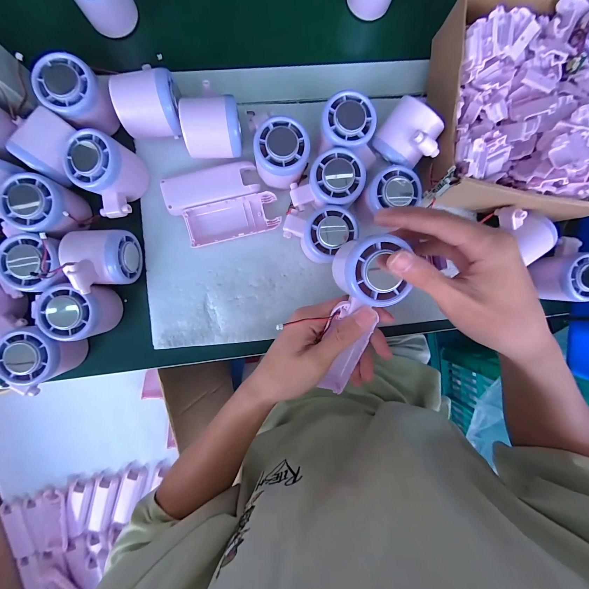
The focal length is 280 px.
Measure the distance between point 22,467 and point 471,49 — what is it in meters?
0.95

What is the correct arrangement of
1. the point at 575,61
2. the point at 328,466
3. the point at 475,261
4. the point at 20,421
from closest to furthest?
the point at 475,261 → the point at 328,466 → the point at 575,61 → the point at 20,421

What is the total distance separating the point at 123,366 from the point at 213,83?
354 millimetres

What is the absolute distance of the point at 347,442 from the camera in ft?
0.94

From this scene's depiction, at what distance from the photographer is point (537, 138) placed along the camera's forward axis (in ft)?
0.95

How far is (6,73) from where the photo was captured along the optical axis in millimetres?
266

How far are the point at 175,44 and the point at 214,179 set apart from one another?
8.39 inches

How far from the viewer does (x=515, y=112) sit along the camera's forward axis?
29.1 centimetres

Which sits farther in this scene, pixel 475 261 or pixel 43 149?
pixel 43 149

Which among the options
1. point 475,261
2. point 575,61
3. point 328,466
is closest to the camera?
point 475,261

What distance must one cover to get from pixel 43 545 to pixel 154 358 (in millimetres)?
493

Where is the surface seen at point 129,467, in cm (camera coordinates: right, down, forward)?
(-32.6, 34.2, 54.7)

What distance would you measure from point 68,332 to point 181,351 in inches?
7.03

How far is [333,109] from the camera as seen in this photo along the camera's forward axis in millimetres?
276

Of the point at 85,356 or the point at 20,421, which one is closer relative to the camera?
the point at 85,356

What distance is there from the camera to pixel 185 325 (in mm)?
322

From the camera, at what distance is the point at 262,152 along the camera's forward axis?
0.27 m

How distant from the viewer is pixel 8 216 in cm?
26.0

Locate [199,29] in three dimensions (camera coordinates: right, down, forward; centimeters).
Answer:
(-12.8, -35.6, 37.0)

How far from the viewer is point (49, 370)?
271mm

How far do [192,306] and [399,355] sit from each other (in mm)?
339

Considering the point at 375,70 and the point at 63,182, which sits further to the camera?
the point at 375,70

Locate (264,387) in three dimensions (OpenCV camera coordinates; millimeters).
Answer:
(-27, 84, 249)
